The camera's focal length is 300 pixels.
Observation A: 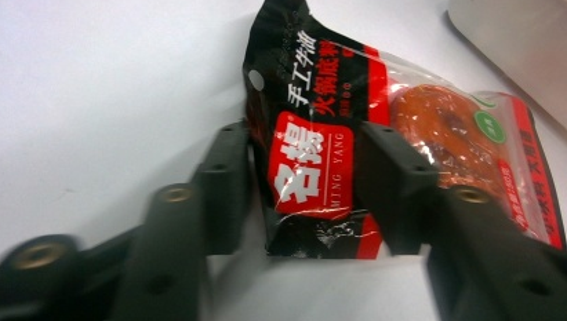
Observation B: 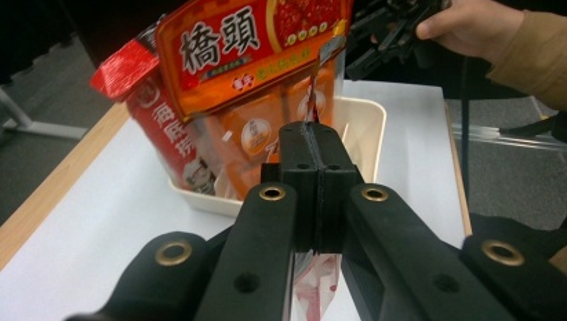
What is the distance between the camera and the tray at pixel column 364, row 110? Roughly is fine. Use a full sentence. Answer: The tray at pixel column 364, row 110 is at a depth of 352 mm.
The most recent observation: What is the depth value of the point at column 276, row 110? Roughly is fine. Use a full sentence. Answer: The picture puts the point at column 276, row 110 at a depth of 286 mm.
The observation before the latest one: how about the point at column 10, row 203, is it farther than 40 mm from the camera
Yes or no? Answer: yes
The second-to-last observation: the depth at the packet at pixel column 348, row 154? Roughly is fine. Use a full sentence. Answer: The distance from the camera to the packet at pixel column 348, row 154 is 113 mm.
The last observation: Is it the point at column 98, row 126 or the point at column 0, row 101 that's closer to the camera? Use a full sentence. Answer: For the point at column 98, row 126 versus the point at column 0, row 101, closer to the camera is the point at column 98, row 126.
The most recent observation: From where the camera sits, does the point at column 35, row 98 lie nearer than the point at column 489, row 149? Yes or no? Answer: no
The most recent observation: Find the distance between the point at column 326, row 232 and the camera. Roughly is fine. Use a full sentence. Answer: Along the camera's viewing axis, the point at column 326, row 232 is 93 mm out.
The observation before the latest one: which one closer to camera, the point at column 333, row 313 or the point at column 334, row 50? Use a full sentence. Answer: Measured from the camera, the closer of the point at column 333, row 313 and the point at column 334, row 50 is the point at column 333, row 313.
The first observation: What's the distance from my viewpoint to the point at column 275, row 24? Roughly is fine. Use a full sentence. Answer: The z-distance from the camera to the point at column 275, row 24 is 129 mm.
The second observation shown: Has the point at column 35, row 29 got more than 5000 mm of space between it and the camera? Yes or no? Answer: no
